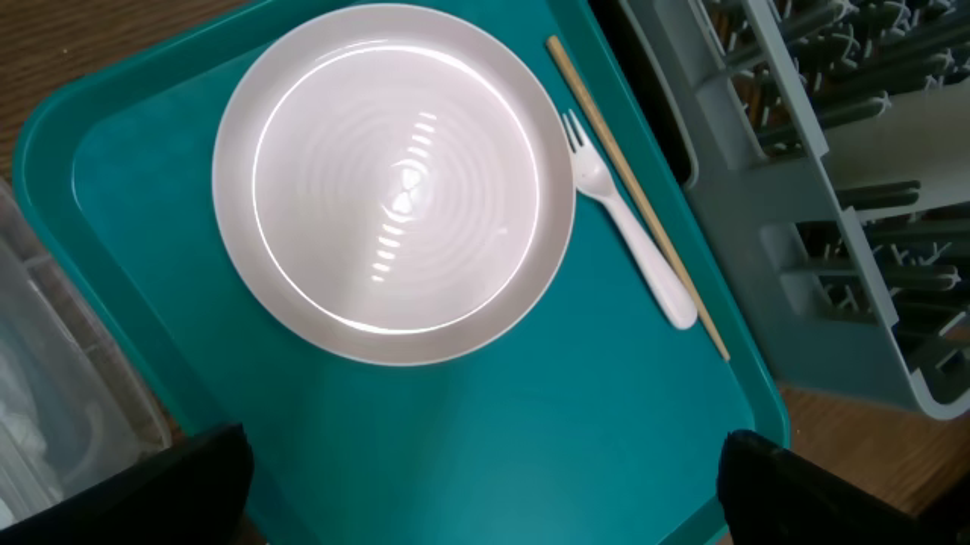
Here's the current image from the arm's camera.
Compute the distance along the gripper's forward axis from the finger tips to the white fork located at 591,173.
8.8 in

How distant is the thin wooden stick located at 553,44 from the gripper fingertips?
10.3 in

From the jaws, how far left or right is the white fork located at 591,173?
right: 2.5 in

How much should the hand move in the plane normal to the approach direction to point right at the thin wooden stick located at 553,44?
right: 1.6 in, up: 2.6 in

